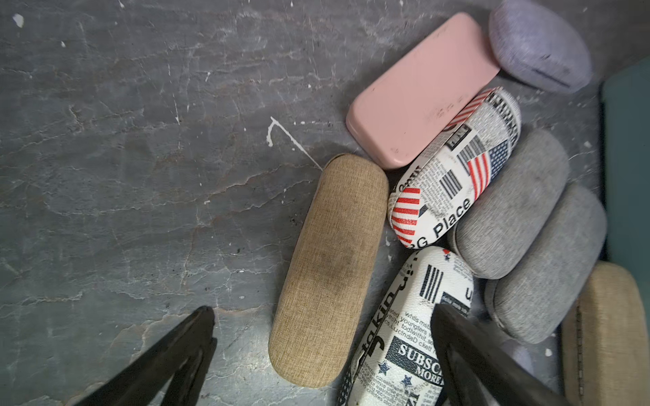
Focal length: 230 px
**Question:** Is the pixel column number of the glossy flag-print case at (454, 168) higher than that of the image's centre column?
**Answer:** yes

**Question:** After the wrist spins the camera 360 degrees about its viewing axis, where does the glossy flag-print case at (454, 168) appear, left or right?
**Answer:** right

